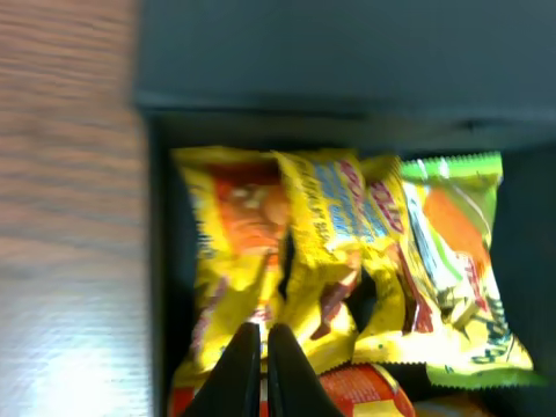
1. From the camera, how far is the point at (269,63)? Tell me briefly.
That's 12.9 cm.
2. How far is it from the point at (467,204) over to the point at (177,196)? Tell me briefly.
Around 14.9 cm, point to point.
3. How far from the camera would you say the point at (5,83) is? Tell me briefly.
Approximately 17.5 cm.
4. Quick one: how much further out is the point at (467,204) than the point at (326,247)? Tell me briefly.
Around 3.7 cm deeper.
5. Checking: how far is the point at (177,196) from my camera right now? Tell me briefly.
18.7 cm from the camera.
